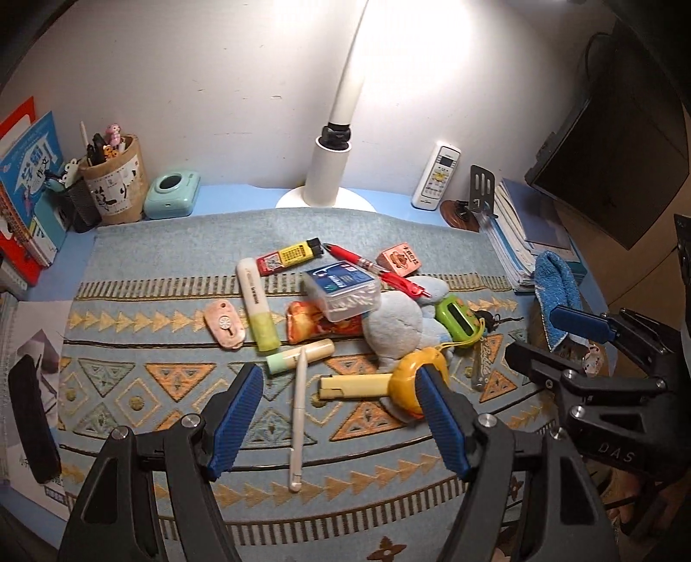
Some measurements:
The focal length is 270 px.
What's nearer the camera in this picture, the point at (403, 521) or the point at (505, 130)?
The point at (403, 521)

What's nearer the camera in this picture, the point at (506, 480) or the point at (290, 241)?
The point at (506, 480)

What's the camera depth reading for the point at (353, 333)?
Roughly 29.6 cm

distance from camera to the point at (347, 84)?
Roughly 21.8 cm

